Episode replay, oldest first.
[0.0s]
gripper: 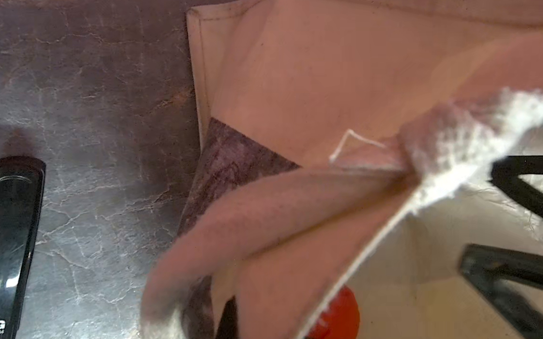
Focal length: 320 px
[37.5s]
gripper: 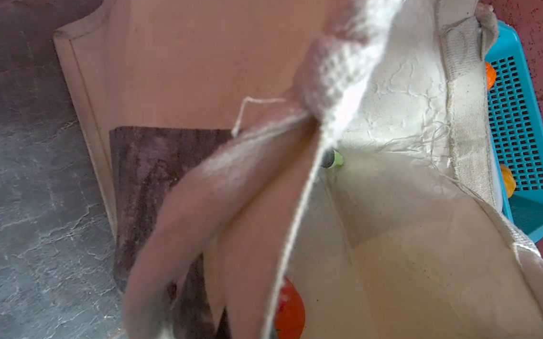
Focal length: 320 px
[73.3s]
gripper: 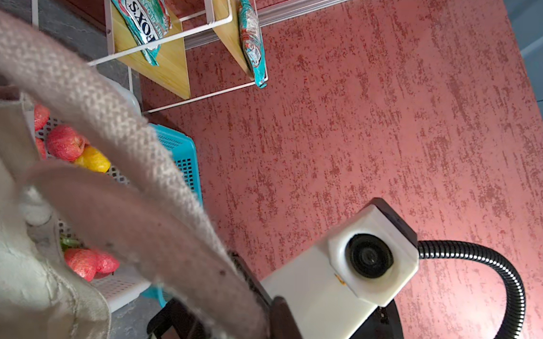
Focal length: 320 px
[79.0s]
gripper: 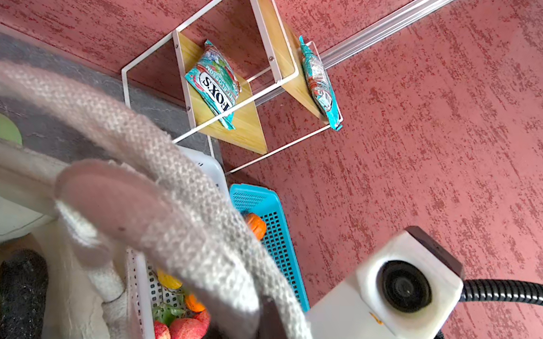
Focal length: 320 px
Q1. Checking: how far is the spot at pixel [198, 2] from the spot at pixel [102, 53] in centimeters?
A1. 21.9

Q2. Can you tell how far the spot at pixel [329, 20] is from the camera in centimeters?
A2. 74.0

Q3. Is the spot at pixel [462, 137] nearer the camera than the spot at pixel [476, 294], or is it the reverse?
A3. spot at pixel [476, 294]

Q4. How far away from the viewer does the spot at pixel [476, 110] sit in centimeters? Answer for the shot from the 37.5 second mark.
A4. 29.3

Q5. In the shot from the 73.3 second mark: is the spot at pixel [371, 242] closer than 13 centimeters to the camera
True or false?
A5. false

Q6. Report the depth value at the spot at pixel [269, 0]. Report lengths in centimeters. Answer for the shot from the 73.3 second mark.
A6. 80.7

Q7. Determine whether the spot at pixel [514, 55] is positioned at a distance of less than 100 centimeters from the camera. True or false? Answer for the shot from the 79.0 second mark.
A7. true

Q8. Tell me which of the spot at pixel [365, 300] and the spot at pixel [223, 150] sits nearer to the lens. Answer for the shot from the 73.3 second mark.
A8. spot at pixel [365, 300]

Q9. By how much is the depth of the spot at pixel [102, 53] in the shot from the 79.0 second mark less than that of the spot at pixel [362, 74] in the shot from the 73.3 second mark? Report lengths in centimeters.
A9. 23.0

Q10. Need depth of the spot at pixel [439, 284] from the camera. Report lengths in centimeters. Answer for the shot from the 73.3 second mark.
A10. 79.5

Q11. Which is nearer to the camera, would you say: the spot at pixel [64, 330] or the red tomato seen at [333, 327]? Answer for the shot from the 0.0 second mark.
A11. spot at pixel [64, 330]

